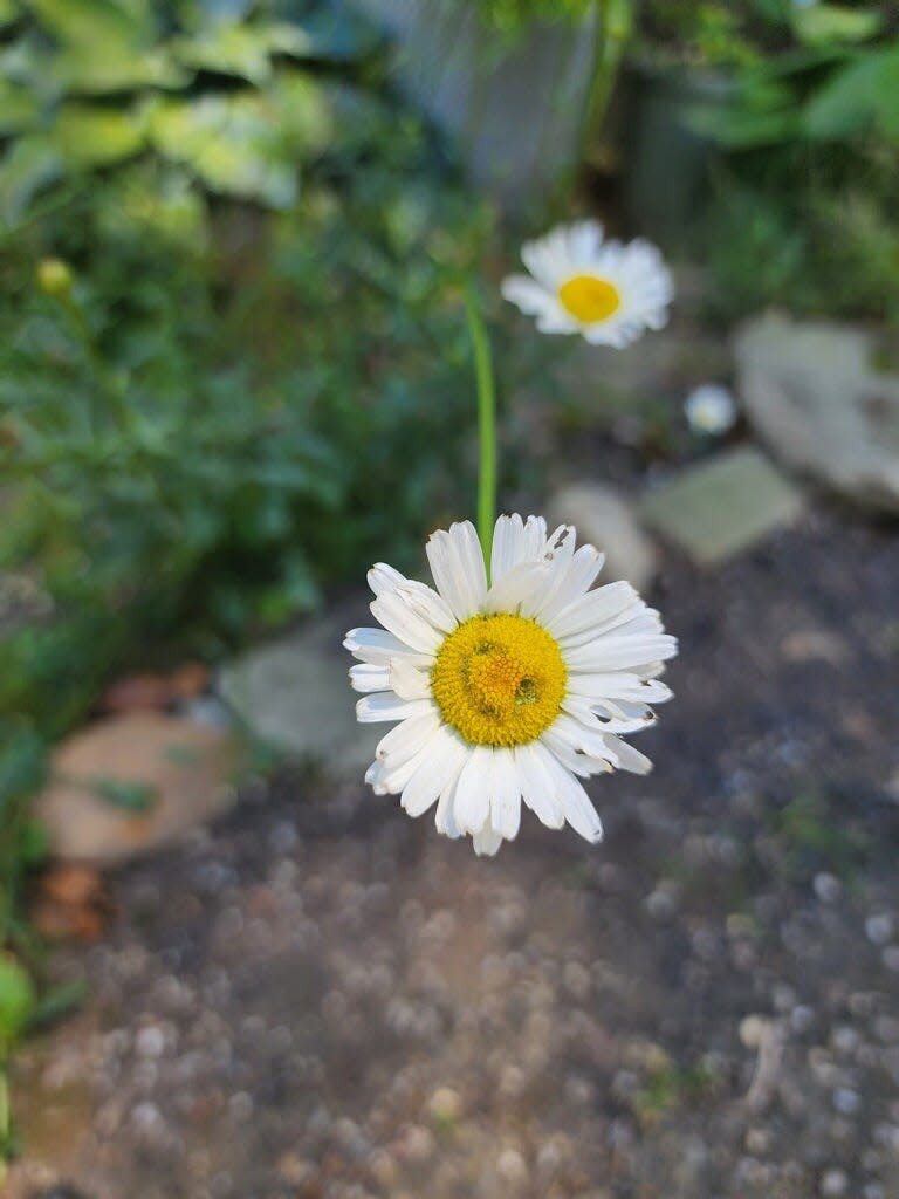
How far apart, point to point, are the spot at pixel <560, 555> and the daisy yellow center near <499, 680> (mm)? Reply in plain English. approx 22 mm
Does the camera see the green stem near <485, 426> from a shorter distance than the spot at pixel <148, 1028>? Yes
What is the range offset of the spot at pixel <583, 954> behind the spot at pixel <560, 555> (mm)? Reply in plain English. My estimate is 107 mm.
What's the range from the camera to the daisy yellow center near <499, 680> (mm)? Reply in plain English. 223 mm or so.
